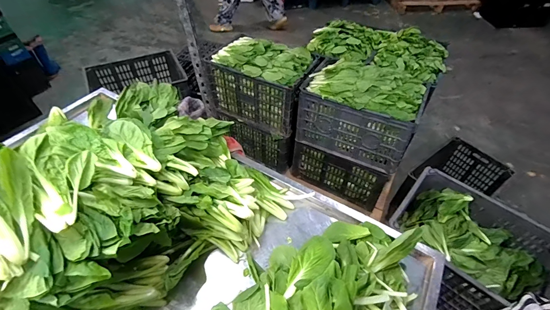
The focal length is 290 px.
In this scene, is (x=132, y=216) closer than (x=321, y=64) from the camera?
Yes

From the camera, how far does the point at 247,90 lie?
1.341 meters

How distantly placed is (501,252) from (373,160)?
1.773 feet

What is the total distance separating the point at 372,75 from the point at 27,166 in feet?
3.833

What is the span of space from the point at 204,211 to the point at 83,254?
0.696 feet

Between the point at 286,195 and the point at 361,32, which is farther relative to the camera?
the point at 361,32

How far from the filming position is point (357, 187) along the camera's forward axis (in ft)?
4.616

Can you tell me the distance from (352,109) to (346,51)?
43.2 cm

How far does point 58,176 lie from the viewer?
0.410m

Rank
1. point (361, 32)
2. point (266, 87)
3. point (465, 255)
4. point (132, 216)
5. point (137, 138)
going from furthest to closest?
point (361, 32), point (266, 87), point (465, 255), point (137, 138), point (132, 216)

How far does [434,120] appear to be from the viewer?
218.2 cm

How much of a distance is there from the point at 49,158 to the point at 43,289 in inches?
7.36

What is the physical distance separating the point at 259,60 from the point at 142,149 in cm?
88.1

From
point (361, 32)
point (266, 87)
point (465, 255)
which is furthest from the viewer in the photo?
point (361, 32)

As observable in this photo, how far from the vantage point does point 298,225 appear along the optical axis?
2.128 ft

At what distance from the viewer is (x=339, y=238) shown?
1.986ft

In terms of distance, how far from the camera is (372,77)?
1203 millimetres

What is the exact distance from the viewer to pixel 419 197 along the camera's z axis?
1.163 metres

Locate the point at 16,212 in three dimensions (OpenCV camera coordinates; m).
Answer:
(-0.330, 0.073, 0.365)

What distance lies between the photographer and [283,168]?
1.588 metres

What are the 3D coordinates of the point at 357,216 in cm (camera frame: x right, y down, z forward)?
(18.8, 14.0, 64.9)

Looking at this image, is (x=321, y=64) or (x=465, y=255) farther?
(x=321, y=64)

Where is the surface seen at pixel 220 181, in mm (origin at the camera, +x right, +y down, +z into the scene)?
(-112, 55, 592)
